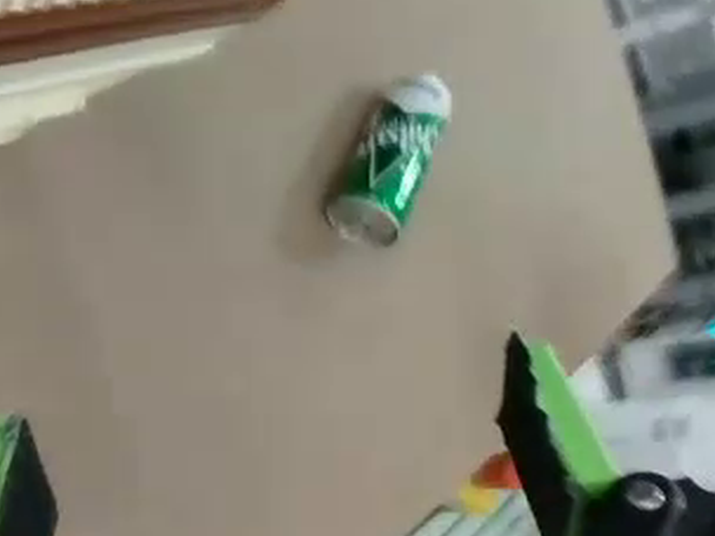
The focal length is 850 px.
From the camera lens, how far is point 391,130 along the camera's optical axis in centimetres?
56.8

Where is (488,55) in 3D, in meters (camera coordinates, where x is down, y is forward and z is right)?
(-0.189, 0.751, 0.121)

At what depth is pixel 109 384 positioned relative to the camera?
0.434m

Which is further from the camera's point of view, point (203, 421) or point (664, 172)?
point (664, 172)

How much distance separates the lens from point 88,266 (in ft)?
1.420

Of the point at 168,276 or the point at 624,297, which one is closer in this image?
the point at 168,276

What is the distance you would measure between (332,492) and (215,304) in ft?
0.495

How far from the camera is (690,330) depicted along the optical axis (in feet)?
9.005

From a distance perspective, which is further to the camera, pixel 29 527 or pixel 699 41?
pixel 699 41

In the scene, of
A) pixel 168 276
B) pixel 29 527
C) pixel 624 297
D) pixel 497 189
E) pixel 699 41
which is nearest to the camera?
pixel 29 527

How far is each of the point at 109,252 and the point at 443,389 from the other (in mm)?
295

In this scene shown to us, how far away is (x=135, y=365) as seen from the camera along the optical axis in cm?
44.7

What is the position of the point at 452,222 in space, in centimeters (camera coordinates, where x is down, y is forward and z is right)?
(-3.5, 67.6, 7.6)

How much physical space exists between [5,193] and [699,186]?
254.3 cm

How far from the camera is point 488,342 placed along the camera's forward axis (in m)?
0.690

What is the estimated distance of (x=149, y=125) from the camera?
18.64 inches

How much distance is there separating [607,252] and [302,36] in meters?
0.454

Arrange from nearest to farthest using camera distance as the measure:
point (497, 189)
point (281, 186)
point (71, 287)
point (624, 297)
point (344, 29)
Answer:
point (71, 287) < point (281, 186) < point (344, 29) < point (497, 189) < point (624, 297)

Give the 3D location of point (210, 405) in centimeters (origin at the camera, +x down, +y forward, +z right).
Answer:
(8.0, 48.0, -8.2)

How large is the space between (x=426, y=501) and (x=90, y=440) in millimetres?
279

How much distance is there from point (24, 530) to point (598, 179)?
2.744 ft

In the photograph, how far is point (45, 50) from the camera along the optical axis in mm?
213

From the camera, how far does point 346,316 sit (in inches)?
22.57
